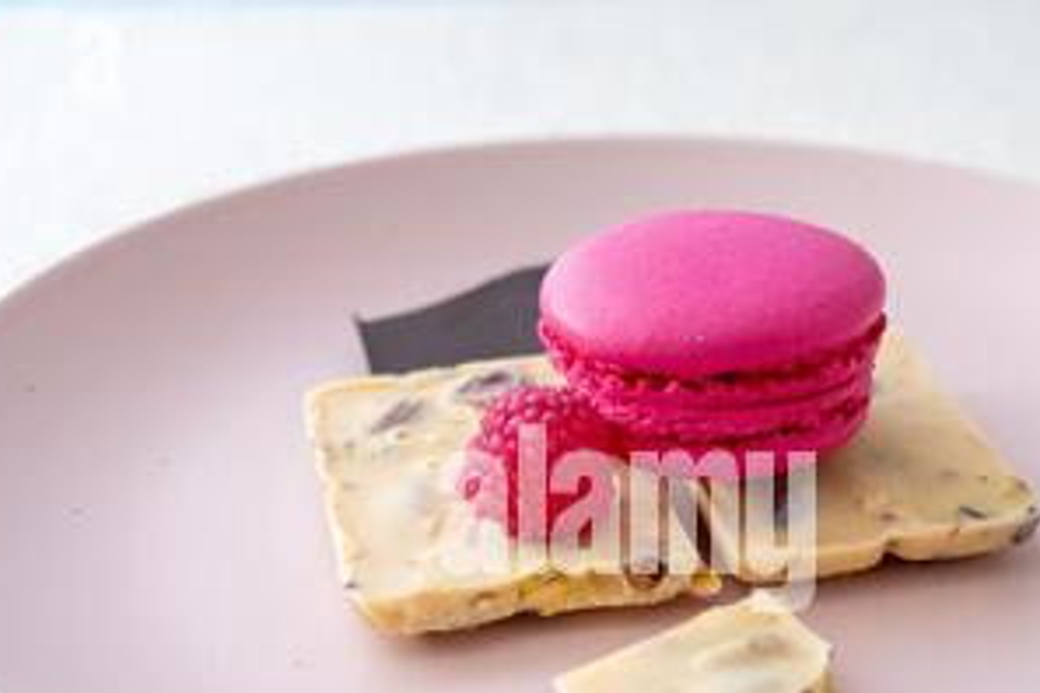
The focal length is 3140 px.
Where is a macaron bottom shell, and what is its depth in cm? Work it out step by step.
Location: (730, 407)
Edges: (555, 365), (866, 407)
Size in pixels = √((866 - 555)² + (407 - 365)²) = 314 px
True size ≈ 4.1 cm
Distance from the camera = focal length · true size / size in pixels = 3140 · 4.1 / 314 = 41.0 cm
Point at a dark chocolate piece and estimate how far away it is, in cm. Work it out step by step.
Location: (456, 327)
Edges: (365, 355), (537, 302)
Size in pixels = √((537 - 365)² + (355 - 302)²) = 180 px
True size ≈ 2.7 cm
Distance from the camera = focal length · true size / size in pixels = 3140 · 2.7 / 180 = 47.1 cm
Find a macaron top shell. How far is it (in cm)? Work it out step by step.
Location: (712, 292)
Edges: (541, 299), (884, 288)
Size in pixels = √((884 - 541)² + (299 - 288)²) = 343 px
True size ≈ 4.5 cm
Distance from the camera = focal length · true size / size in pixels = 3140 · 4.5 / 343 = 41.2 cm
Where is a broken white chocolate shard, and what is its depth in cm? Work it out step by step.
Location: (442, 533)
Edges: (309, 435), (712, 593)
Size in pixels = √((712 - 309)² + (593 - 435)²) = 433 px
True size ≈ 5.6 cm
Distance from the camera = focal length · true size / size in pixels = 3140 · 5.6 / 433 = 40.6 cm
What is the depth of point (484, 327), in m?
0.47
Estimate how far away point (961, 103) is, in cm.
60.1
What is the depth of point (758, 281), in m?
0.41
